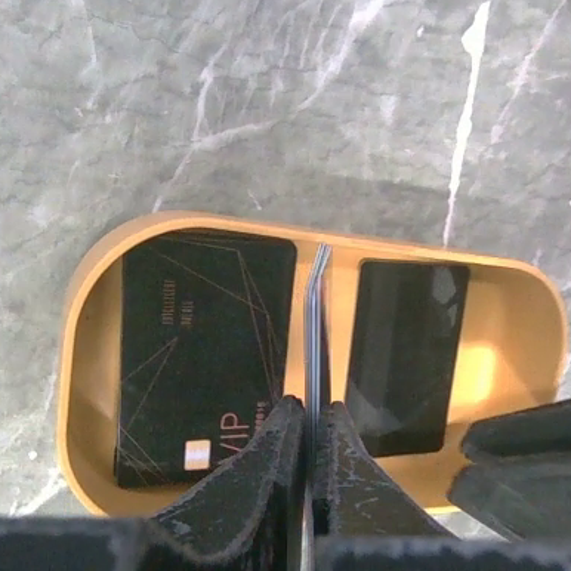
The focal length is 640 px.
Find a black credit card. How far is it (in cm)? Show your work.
Position in the image: (207, 280)
Opposite edges: (121, 357), (284, 363)
Size in the image = sqrt((284 - 121)^2 + (363 - 357)^2) = 163 px
Physical size ≈ 5.5 cm
Depth = focal length * physical size / size in the image = 640 * 5.5 / 163 = 21.6 cm
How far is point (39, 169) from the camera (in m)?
0.200
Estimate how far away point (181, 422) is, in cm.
21.8
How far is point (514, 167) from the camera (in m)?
0.280
